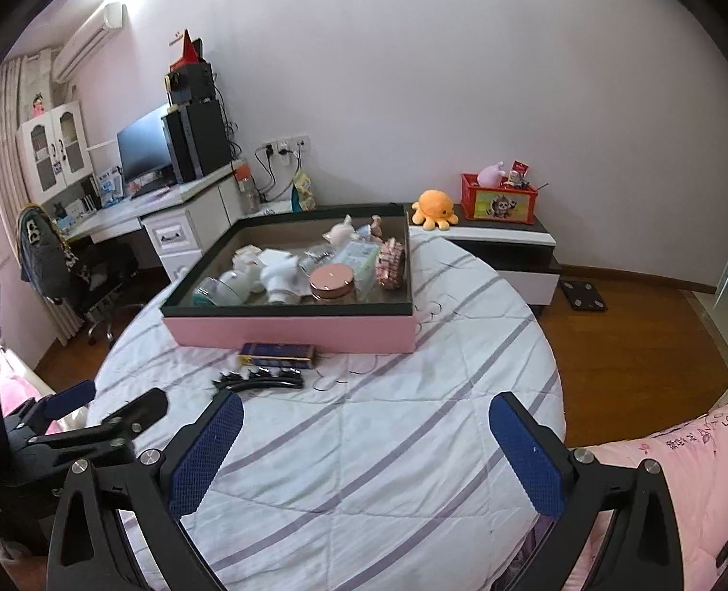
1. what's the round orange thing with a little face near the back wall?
an octopus plush toy
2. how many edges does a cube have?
a cube has 12 edges.
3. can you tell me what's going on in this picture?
a gripper with two black fingers hovers over a striped white cloth holding an open box of bottles and jars, with a desk, a monitor and a low cabinet behind it in a room.
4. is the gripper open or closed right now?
the gripper is open, with its two fingers spread wide apart.
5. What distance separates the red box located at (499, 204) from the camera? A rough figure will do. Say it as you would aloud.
One hundred fourteen centimetres.
